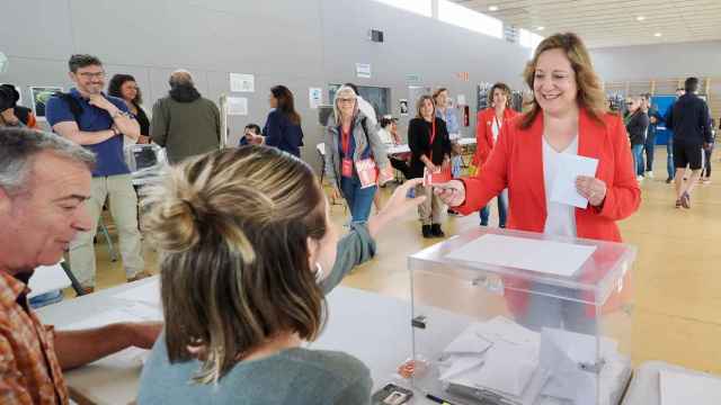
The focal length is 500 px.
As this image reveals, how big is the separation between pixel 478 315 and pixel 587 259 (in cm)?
36

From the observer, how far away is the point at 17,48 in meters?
5.58

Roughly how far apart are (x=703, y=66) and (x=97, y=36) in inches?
737

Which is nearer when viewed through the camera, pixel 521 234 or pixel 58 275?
pixel 521 234

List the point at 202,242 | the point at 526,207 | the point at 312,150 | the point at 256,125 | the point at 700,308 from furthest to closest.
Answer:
the point at 312,150
the point at 256,125
the point at 700,308
the point at 526,207
the point at 202,242

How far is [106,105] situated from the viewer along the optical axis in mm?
3422

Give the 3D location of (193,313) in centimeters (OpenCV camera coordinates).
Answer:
(-22, 15, 68)

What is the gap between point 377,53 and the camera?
10.7 metres

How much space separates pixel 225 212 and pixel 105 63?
22.0 ft

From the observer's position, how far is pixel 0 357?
3.01ft

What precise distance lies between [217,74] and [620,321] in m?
7.48

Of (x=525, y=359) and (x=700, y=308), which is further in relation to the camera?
(x=700, y=308)

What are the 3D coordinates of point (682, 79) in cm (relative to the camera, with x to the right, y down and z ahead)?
(1123, -431, 1756)

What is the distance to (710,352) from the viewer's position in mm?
2529

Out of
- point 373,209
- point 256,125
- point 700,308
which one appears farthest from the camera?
point 256,125

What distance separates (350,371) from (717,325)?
300 centimetres

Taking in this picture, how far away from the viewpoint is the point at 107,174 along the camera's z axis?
11.5ft

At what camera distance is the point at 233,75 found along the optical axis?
7934 millimetres

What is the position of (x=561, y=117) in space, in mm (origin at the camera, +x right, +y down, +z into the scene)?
(680, -288, 1701)

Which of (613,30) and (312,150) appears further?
(613,30)

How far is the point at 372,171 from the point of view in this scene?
13.7 ft

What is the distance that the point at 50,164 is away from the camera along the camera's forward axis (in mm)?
1099

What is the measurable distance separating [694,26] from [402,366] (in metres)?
16.6
